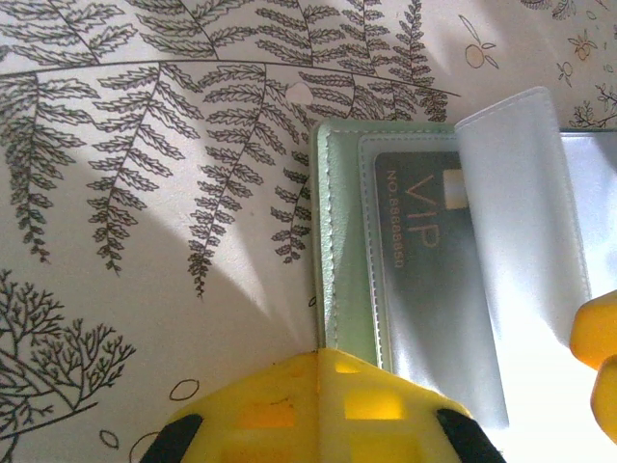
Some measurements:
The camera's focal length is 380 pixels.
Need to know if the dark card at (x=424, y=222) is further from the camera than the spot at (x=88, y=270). yes
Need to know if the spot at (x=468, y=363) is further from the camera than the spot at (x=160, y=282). yes
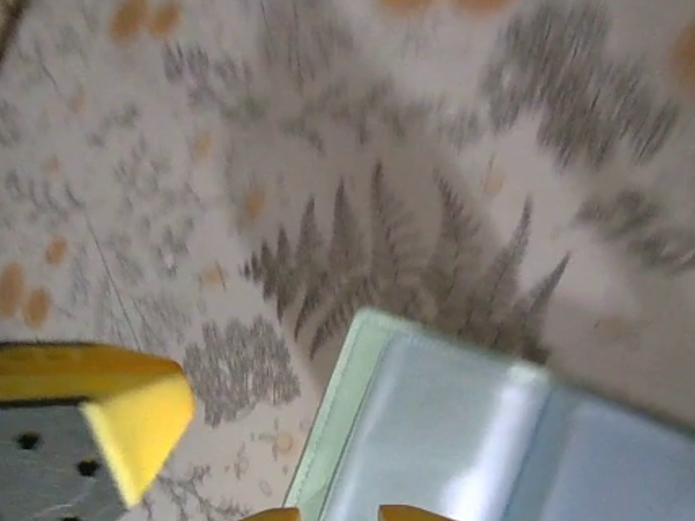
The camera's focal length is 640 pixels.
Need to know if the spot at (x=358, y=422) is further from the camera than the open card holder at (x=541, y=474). yes
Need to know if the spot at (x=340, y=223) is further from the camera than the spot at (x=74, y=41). no
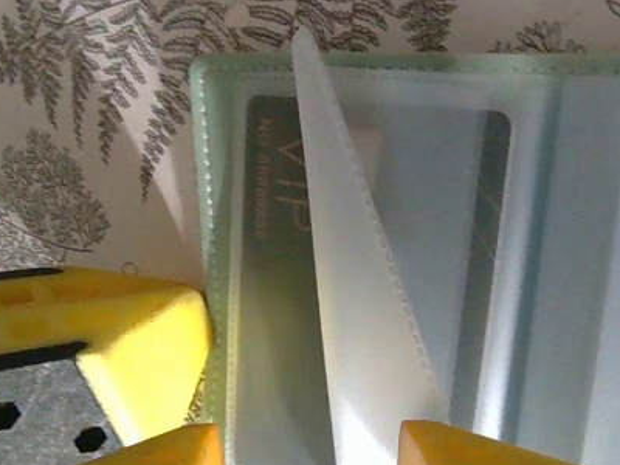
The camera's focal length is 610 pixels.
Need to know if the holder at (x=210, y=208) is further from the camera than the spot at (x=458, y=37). yes
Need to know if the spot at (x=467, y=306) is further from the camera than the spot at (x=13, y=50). no
